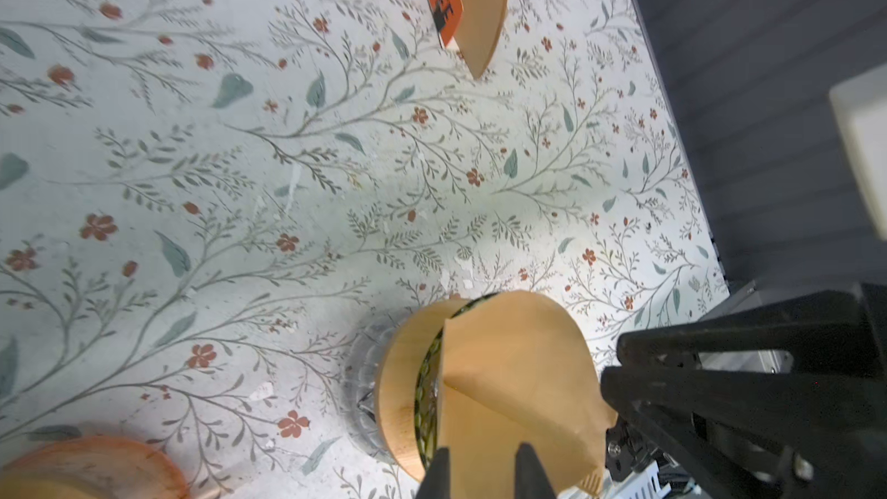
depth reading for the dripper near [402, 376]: 201 millimetres
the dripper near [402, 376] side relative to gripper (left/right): left
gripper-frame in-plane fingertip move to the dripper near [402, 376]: 41 millimetres left, then 58 millimetres down
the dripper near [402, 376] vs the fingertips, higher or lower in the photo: higher
